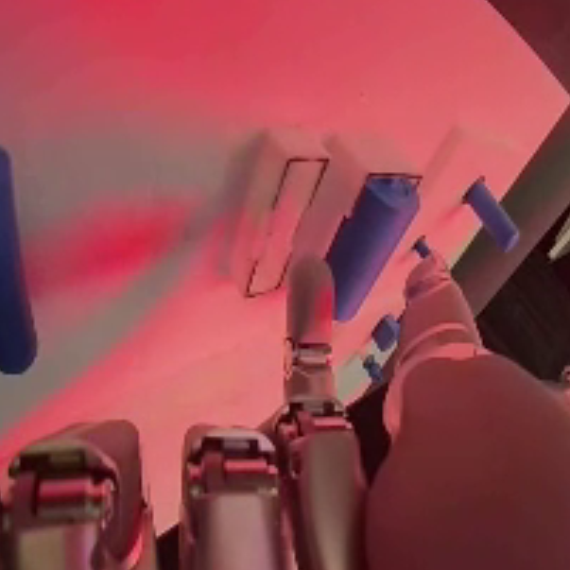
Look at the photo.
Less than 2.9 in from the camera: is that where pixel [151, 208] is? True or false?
false
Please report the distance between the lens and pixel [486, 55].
15.7 cm
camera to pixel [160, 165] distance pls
10.9 cm
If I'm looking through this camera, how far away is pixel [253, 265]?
14.7 cm
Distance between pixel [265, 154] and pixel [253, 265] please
3.5 cm
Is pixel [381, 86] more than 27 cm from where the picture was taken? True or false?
false
